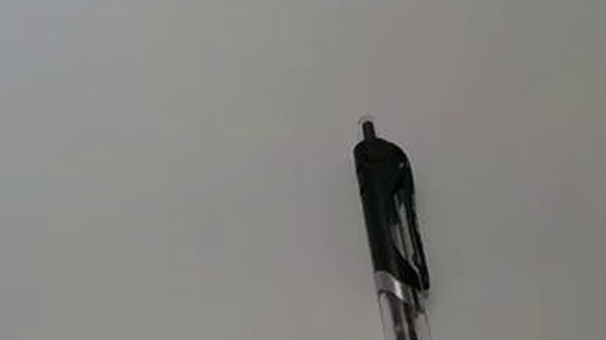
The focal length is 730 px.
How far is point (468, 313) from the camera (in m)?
0.195
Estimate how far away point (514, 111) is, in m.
0.228
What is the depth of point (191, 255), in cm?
20.3
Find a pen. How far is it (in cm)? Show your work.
Location: (383, 163)
Opposite edges: (373, 273), (426, 264)
Apparent span = √((426 − 373)² + (273 − 264)²) = 54 px
Actual span ≈ 1.4 cm
Depth = focal length × actual span ÷ apparent span = 730 × 1.4 ÷ 54 = 18.9 cm
